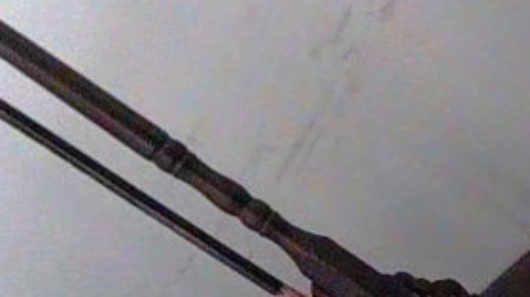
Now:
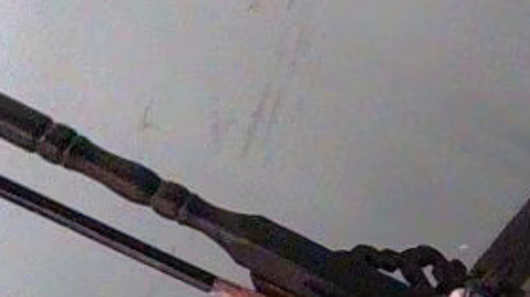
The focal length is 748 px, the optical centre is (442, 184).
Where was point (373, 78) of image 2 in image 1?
[408, 128]
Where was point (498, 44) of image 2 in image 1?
[522, 113]
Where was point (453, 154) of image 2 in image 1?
[467, 202]
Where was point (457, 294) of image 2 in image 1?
out of view
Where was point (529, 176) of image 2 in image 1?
out of view
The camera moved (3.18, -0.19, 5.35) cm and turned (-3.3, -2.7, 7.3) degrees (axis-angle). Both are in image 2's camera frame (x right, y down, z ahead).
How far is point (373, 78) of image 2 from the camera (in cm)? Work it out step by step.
Same point in image 1: (408, 128)
Lens distortion: small
With the camera's turn undone = (408, 128) rotated by (3.3, 2.7, -7.3) degrees = (433, 87)
Shift in x = 433 - 373 = 60 px
Pixels from centre = 433 - 442 = -9 px
Depth = (focal length * move right - pixels from centre * move ahead) / shift = (748 * 3.18 - (-9) * 5.35) / 60 = (2378.64 - (-48.15)) / 60 = 2426.79 / 60 = 40.4 cm
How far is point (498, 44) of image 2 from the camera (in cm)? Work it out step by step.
Same point in image 1: (522, 113)
Lens distortion: small
With the camera's turn undone = (522, 113) rotated by (3.3, 2.7, -7.3) degrees = (546, 57)
Shift in x = 546 - 498 = 48 px
Pixels from centre = 546 - 442 = 104 px
Depth = (focal length * move right - pixels from centre * move ahead) / shift = (748 * 3.18 - 104 * 5.35) / 48 = (2378.64 - 556.4) / 48 = 1822.24 / 48 = 38.0 cm
